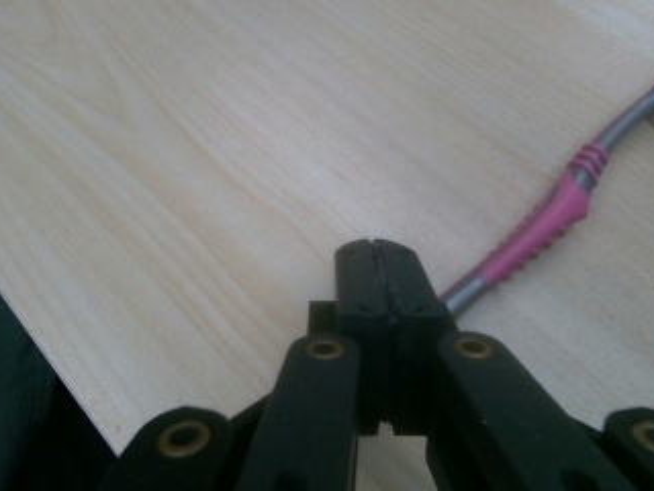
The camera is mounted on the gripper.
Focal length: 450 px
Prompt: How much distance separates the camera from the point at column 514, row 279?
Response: 12.5 centimeters

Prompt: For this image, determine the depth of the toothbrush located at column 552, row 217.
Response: 12.2 centimeters

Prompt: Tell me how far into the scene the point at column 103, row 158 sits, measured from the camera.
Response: 14.9 centimeters

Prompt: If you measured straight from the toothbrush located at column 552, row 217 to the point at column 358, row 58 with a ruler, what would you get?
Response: 8.4 centimeters

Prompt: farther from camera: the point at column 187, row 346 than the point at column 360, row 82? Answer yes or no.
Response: no

